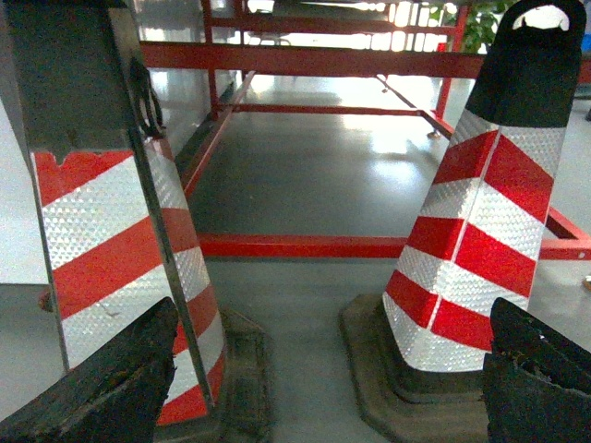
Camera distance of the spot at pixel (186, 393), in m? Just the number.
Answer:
0.52
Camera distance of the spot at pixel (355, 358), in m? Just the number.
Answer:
0.73
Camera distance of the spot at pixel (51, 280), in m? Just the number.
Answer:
0.41
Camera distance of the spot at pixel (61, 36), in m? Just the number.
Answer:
0.33
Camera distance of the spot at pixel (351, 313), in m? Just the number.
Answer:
0.84
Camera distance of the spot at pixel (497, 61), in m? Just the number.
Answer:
0.48
